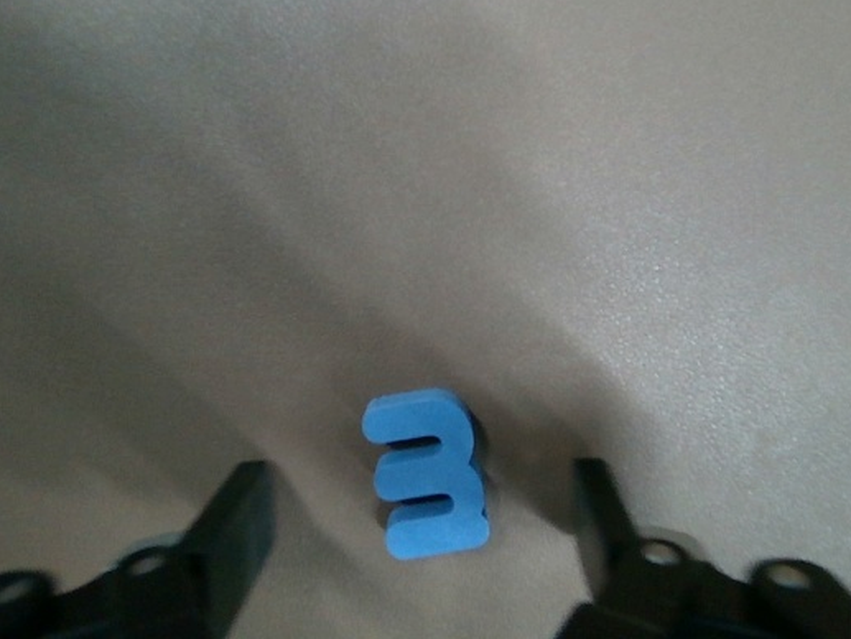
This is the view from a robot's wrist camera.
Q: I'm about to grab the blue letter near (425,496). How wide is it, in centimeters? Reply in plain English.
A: In reality, the blue letter near (425,496) is 2.3 centimeters wide.
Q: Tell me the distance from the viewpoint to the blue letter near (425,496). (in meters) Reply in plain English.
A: The camera is separated from the blue letter near (425,496) by 0.148 meters.
